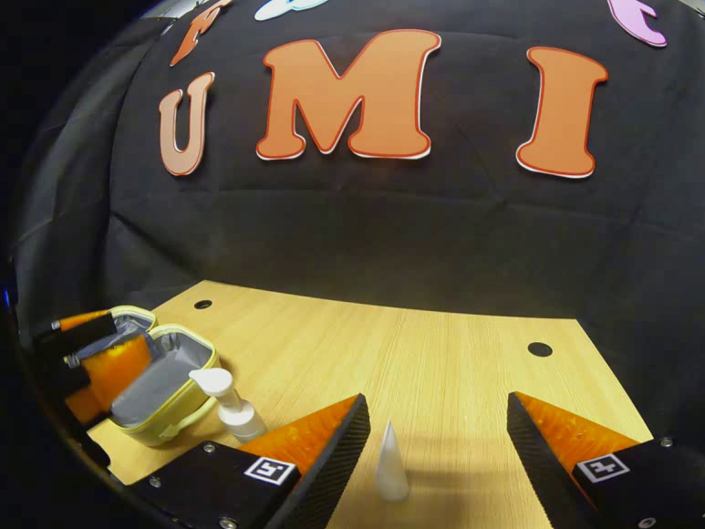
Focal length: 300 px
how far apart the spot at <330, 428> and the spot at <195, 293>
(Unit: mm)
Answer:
844 mm
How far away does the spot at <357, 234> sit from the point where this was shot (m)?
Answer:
0.596 m
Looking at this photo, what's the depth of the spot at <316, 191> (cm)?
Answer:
57.1 cm
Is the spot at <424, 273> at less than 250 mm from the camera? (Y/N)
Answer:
N
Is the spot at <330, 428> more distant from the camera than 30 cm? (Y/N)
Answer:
N
